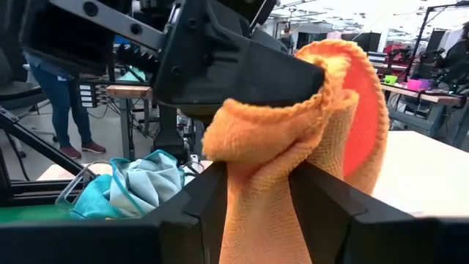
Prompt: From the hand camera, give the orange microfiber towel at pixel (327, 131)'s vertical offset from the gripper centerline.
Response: up by 2.2cm

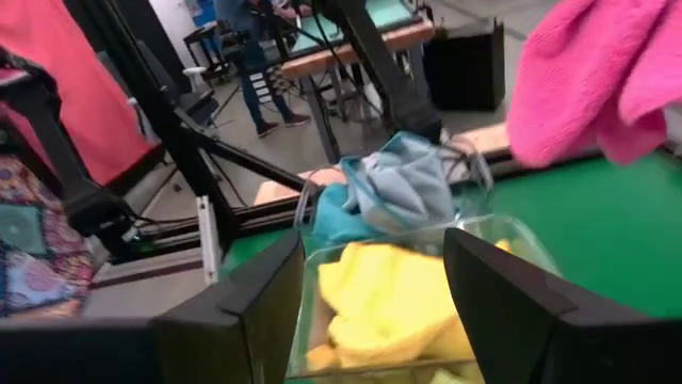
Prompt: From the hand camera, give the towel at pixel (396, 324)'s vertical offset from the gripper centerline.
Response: down by 14.0cm

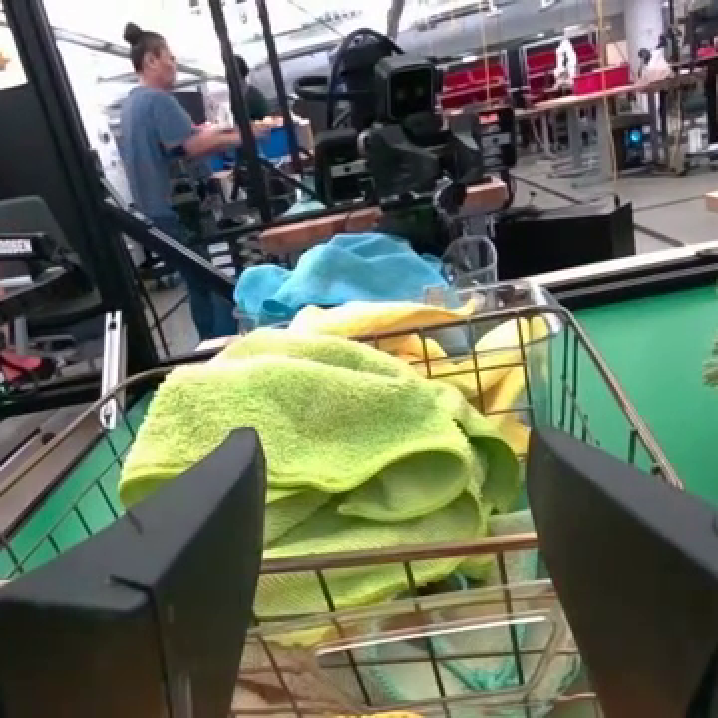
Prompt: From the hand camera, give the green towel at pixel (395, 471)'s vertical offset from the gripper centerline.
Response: down by 9.6cm

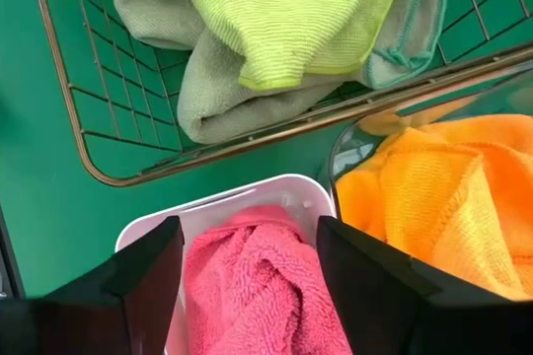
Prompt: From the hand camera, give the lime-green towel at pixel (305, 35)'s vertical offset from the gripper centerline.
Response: up by 6.7cm

